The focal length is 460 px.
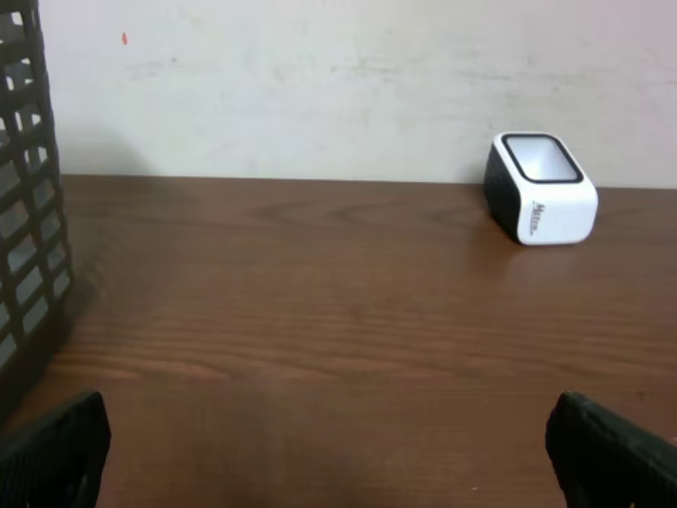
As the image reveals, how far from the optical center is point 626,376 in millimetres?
341

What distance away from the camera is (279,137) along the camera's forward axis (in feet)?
1.94

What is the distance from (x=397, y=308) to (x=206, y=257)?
0.19 metres

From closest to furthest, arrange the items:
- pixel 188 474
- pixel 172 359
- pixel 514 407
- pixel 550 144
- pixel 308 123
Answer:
pixel 188 474, pixel 514 407, pixel 172 359, pixel 550 144, pixel 308 123

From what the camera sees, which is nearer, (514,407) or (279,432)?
(279,432)

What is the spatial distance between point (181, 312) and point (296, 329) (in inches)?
3.85

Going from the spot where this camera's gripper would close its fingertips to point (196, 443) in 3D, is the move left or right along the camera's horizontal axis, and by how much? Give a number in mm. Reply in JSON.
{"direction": "left", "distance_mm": 83}

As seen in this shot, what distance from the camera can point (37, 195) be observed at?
271 millimetres

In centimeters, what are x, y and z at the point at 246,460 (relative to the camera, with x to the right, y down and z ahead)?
(-5.4, 12.1, 26.6)

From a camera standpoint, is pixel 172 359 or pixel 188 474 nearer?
pixel 188 474

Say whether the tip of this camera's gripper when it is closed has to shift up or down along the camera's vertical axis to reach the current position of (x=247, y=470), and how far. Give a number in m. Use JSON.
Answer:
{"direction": "down", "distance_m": 0.091}

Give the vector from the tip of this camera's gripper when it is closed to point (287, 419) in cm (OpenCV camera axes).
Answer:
(-3.0, 7.2, 19.8)

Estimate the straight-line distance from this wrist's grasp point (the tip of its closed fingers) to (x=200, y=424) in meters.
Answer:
0.22

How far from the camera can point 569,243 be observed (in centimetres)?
50.0

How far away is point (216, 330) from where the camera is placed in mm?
359

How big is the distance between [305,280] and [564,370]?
0.734 ft

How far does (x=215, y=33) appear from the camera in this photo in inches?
20.56

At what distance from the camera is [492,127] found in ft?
1.96

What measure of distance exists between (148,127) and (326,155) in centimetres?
22.9

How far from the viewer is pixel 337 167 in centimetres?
61.5

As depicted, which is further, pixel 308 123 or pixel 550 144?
pixel 308 123

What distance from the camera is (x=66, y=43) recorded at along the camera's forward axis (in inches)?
20.40

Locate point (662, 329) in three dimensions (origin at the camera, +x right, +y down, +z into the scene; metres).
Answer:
(0.273, 0.064, 0.389)

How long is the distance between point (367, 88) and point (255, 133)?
15.1 cm

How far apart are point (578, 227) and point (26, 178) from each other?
1.620 feet

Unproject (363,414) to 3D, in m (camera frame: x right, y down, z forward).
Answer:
(0.016, 0.105, 0.299)

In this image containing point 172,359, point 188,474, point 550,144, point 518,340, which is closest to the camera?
point 188,474
